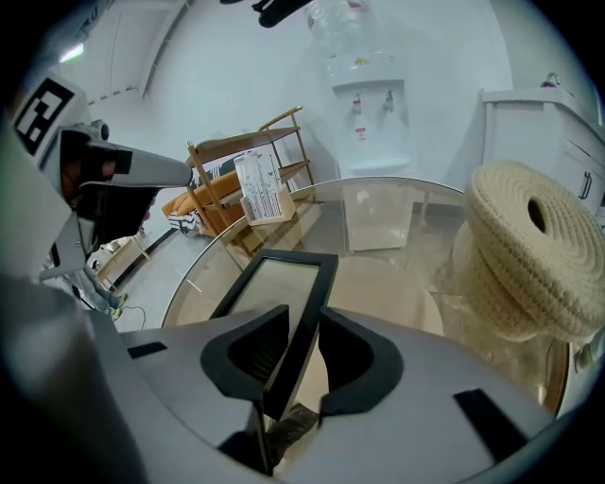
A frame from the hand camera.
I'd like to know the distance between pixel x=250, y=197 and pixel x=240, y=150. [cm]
65.5 cm
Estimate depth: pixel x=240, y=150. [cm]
72.2 cm
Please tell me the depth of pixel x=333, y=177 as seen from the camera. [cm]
101.3 cm
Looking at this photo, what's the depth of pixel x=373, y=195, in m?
0.361 m
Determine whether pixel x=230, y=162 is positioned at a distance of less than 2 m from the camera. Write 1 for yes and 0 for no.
1
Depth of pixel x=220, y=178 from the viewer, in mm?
933 mm
